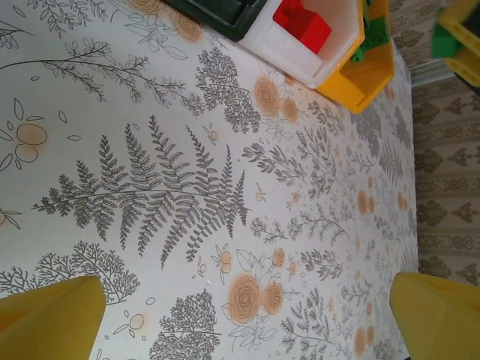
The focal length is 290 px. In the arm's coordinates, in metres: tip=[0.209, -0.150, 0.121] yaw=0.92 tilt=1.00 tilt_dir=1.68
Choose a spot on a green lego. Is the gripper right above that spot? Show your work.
Green lego: pixel (445, 46)
Going straight down, the gripper lands at: (102, 263)
Gap right in the image ≈ 0.237 m
Gap up in the image ≈ 0.186 m
Image right, in the arm's axes = (cos(yaw), sin(yaw)) = (cos(0.92), sin(0.92)) = (0.606, 0.796)
Image up, in the arm's axes = (-sin(yaw), cos(yaw)) = (-0.796, 0.606)
Move = gap right × image right + gap up × image up = 0.237 × (0.606, 0.796) + 0.186 × (-0.796, 0.606) = (-0.004, 0.301) m
New position = tip + move = (0.209, -0.150) + (-0.004, 0.301) = (0.205, 0.151) m
Length of the move = √((-0.004)² + 0.301²) = 0.301 m
Lined up (within 0.02 m)? 0.301 ≥ 0.02, so no
